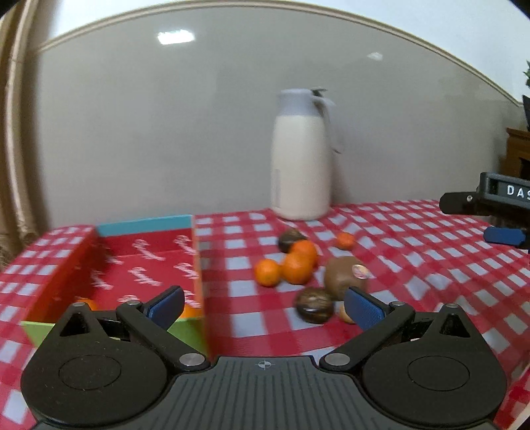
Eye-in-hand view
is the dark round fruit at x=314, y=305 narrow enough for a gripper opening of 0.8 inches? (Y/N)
N.

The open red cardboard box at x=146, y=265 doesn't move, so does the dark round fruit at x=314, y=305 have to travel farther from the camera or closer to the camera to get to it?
Farther.

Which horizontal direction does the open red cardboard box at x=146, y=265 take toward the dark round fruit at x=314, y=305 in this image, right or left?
Right.

